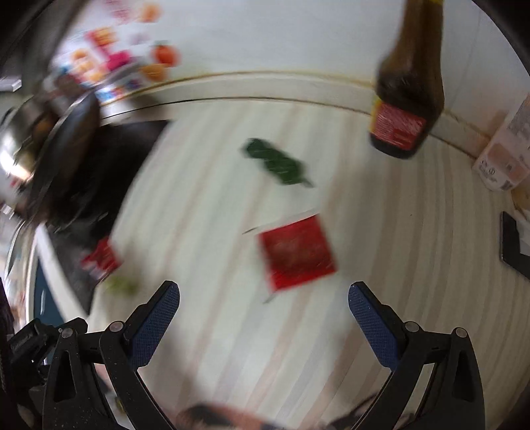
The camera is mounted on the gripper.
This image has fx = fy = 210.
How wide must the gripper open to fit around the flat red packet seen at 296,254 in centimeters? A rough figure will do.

My estimate is 6 cm.

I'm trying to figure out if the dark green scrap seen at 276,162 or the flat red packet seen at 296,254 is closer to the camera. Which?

The flat red packet sits closer.

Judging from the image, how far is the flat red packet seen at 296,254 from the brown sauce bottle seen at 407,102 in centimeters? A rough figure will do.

roughly 19 cm

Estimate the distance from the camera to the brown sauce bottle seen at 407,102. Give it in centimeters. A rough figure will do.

The depth is 13 cm.

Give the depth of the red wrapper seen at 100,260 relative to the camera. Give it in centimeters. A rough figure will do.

It's roughly 24 cm from the lens.

